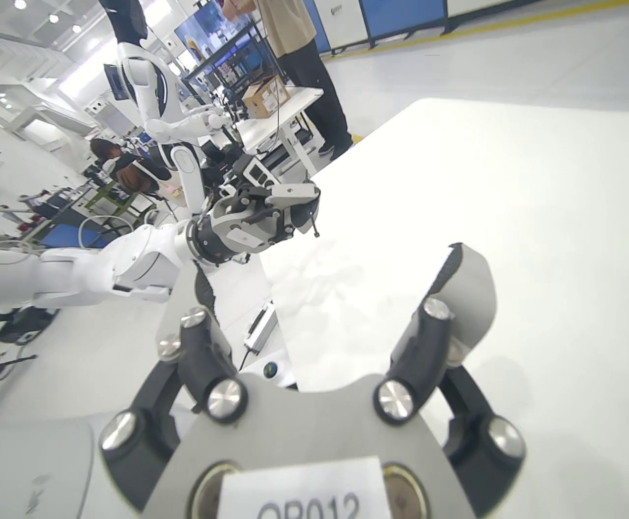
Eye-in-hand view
### i need the depth for the spot at x=292, y=173
About 2.15 metres

### how far is it the spot at x=442, y=434 to the spot at x=100, y=44
About 6.83 metres

### How long would a straight line from the spot at x=566, y=503 to the spot at x=399, y=21 be?
About 3.67 metres

### Find the distance between the spot at x=566, y=503 and the camera.
About 0.16 metres

### Check whether the spot at x=100, y=44 lies at a greater depth than the spot at x=442, y=434. Yes or no?
Yes

### Is the spot at x=399, y=21 at a shallower depth than the spot at x=481, y=219? Yes or no?
No

### Guess how far the spot at x=252, y=278 is from the lens.
About 1.60 metres

